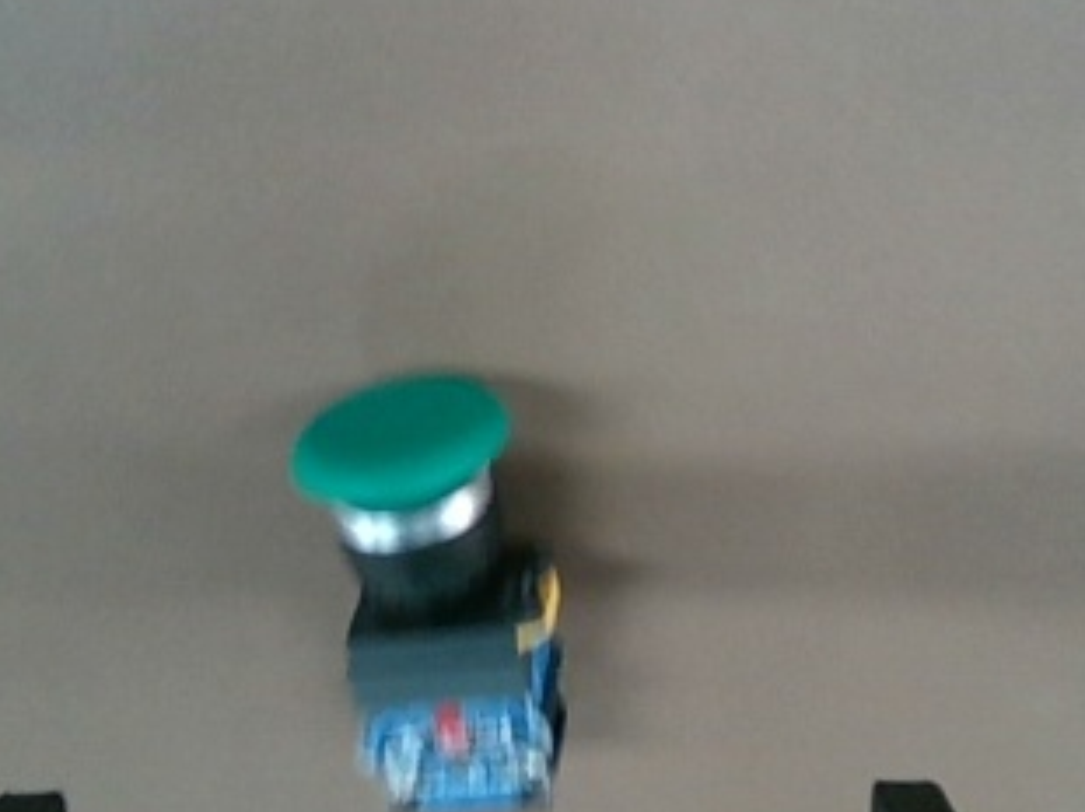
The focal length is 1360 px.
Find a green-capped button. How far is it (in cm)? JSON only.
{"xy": [393, 446], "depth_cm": 23.3}
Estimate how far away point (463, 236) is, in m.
0.24
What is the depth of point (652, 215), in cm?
23.7
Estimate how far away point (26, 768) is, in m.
0.29
